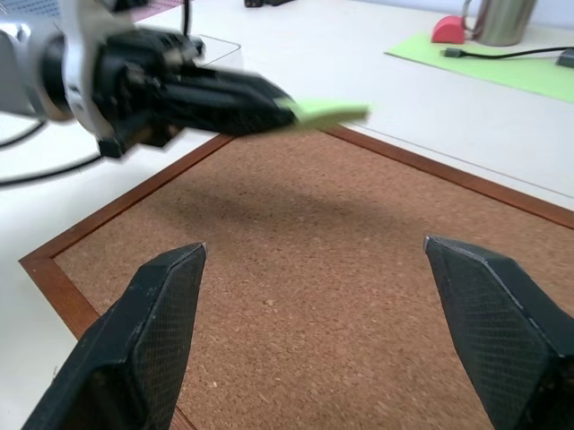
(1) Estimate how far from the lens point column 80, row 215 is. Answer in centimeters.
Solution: 30.7 cm.
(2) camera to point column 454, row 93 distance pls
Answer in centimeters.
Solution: 42.0 cm.
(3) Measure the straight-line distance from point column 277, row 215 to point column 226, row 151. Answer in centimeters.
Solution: 10.5 cm.
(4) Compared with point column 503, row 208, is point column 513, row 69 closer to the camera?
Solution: No.
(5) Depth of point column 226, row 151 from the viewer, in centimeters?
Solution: 35.0 cm.
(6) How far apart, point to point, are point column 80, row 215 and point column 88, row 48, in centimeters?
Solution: 17.5 cm.
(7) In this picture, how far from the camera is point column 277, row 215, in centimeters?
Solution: 28.3 cm.
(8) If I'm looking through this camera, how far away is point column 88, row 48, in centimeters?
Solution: 17.5 cm.
